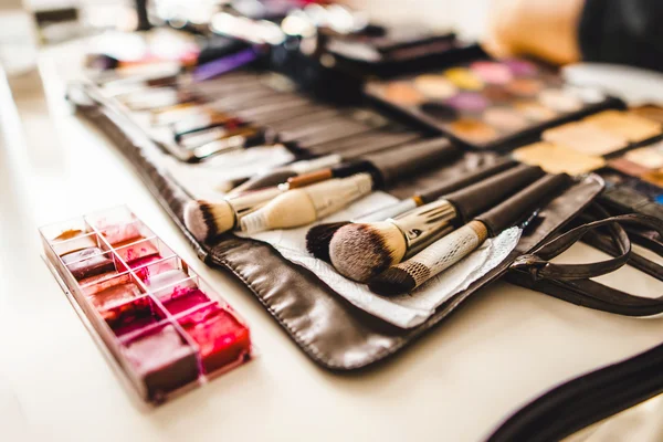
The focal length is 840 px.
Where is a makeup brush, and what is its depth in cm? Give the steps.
Pixel: (418, 224)
Edge pixels: (334, 264), (539, 169)
Apparent size = sqrt((539 - 334)^2 + (264 - 169)^2) = 226 px
Actual size: about 11.9 cm
Distance from the camera = focal length * actual size / apparent size = 840 * 11.9 / 226 = 44.2 cm
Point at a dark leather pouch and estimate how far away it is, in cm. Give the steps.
Pixel: (321, 302)
Edge pixels: (77, 107), (617, 266)
Apparent size = sqrt((617 - 77)^2 + (266 - 107)^2) = 563 px
Actual size: about 29.3 cm
Distance from the camera = focal length * actual size / apparent size = 840 * 29.3 / 563 = 43.7 cm
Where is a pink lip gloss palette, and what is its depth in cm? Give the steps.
Pixel: (144, 304)
Edge pixels: (60, 222), (219, 372)
Apparent size = sqrt((219 - 60)^2 + (372 - 222)^2) = 219 px
Actual size: about 10.6 cm
Distance from the camera = focal length * actual size / apparent size = 840 * 10.6 / 219 = 40.7 cm
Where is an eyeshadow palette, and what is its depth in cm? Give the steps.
Pixel: (488, 101)
Edge pixels: (365, 90), (621, 105)
Apparent size = sqrt((621 - 365)^2 + (105 - 90)^2) = 256 px
Actual size: about 20.5 cm
Distance from the camera = focal length * actual size / apparent size = 840 * 20.5 / 256 = 67.3 cm
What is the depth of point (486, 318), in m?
0.429
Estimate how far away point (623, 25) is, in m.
0.733
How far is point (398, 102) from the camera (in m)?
0.652
